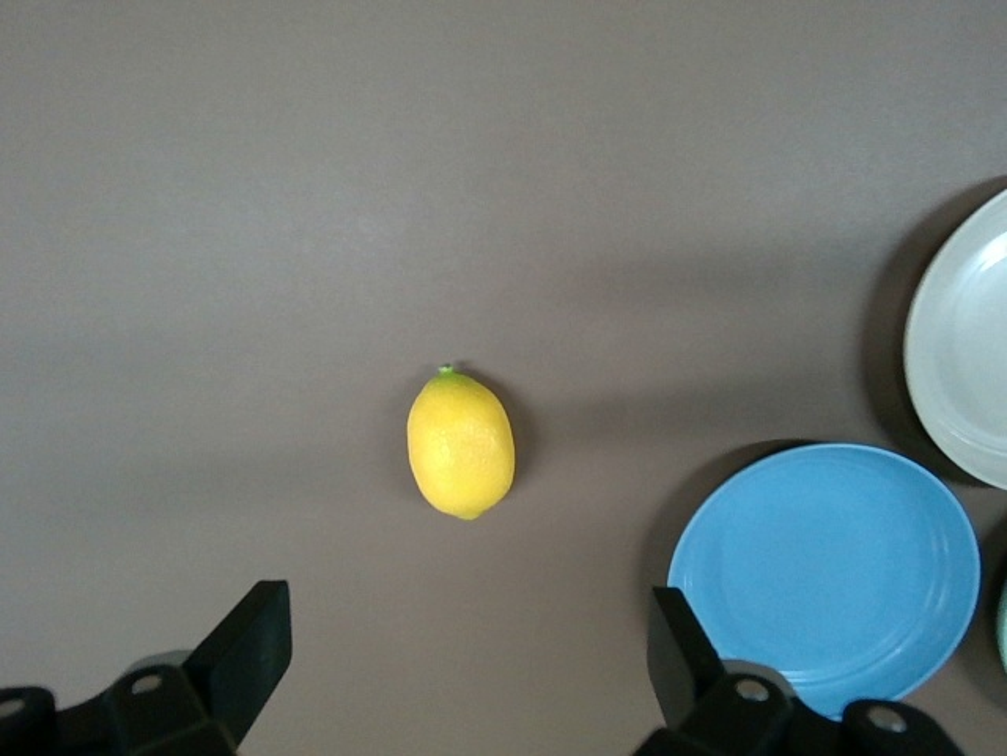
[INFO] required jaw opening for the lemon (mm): 60
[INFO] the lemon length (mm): 84
